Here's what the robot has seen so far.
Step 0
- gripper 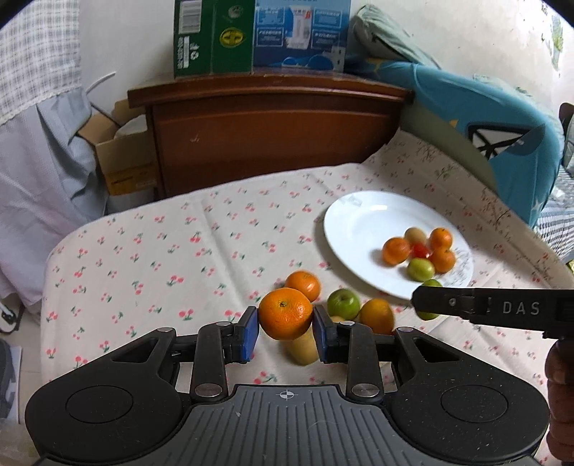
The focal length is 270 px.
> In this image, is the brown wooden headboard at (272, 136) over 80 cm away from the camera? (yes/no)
No
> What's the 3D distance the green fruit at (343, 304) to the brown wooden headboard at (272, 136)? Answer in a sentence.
It comes to 31.3 cm.
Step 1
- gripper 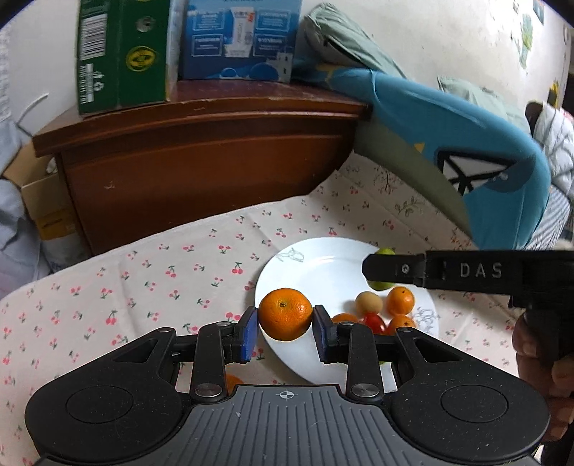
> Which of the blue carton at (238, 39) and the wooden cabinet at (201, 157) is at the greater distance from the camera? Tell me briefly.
Looks like the blue carton.
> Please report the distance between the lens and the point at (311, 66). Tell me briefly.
Around 50.1 cm.
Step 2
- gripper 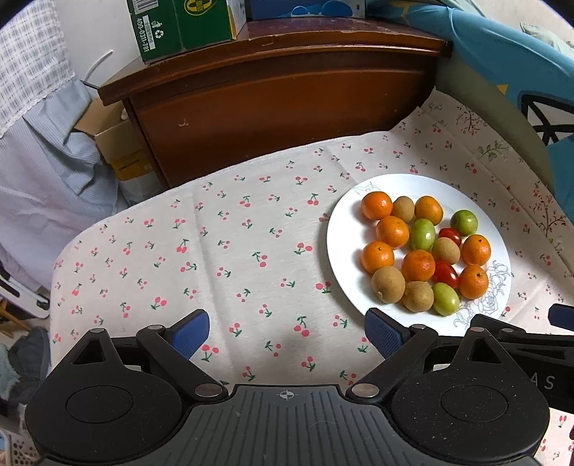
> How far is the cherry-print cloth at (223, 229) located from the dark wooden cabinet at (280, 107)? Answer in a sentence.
My estimate is 18.8 cm.
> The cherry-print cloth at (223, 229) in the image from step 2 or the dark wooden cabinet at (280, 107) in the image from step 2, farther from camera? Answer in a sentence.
That's the dark wooden cabinet.
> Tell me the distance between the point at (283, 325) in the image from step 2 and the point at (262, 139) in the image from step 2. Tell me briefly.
Best guess: 27.1 cm.
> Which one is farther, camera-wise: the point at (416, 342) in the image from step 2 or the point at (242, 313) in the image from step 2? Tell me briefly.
Farther: the point at (242, 313) in the image from step 2
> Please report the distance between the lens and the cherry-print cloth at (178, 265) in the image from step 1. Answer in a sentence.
Its depth is about 29.2 cm.
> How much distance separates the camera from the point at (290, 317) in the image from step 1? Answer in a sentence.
That's 13.6 cm.
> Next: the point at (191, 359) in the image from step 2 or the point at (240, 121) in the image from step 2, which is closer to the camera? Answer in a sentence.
The point at (191, 359) in the image from step 2 is closest.
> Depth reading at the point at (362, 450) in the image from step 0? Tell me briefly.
Close to 4.1 cm.
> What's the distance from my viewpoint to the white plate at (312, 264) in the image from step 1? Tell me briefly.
Looks like 31.7 cm.
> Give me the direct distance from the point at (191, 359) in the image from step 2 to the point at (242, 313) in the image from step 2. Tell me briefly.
Around 6.1 cm, point to point.
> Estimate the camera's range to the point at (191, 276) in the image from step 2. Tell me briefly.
Approximately 25.4 cm.
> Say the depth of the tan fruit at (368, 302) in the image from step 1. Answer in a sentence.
Its depth is about 26.0 cm.
